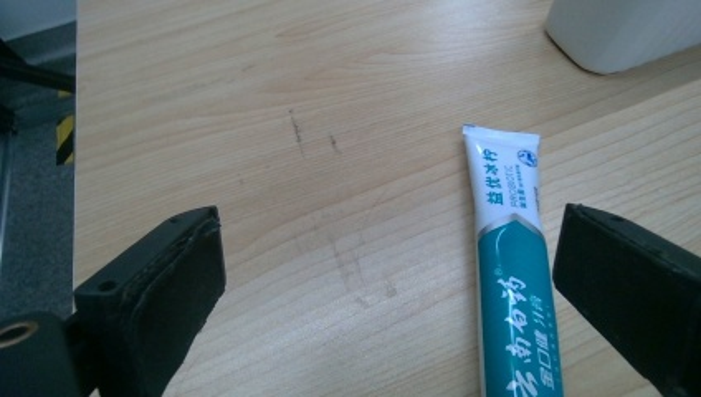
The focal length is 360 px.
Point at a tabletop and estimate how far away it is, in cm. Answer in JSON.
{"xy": [248, 83], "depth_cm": 26.6}
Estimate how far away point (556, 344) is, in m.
0.153
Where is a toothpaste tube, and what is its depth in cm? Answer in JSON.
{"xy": [513, 273], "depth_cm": 16.5}
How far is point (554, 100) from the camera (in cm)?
23.7
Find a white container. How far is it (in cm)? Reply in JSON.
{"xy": [620, 33], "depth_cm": 21.6}
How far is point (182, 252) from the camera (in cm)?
7.2
